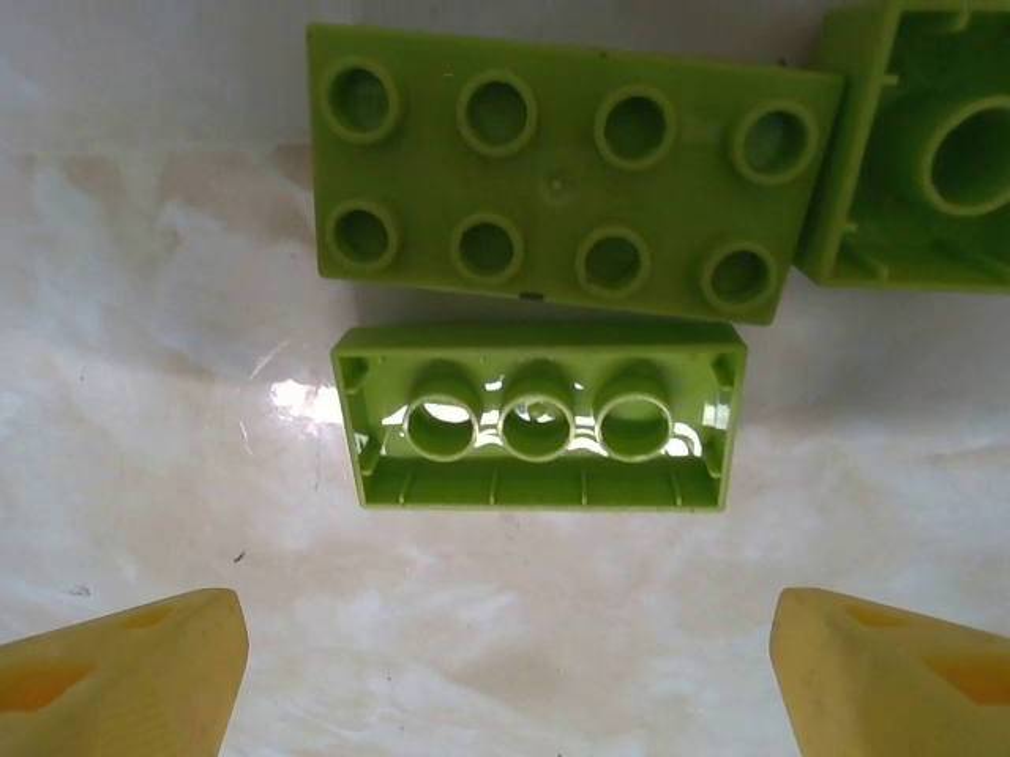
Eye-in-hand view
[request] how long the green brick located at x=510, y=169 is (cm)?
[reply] About 6.2 cm
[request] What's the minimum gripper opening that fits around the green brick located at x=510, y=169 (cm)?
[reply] About 3.0 cm
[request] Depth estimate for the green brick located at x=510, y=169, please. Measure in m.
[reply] About 0.076 m
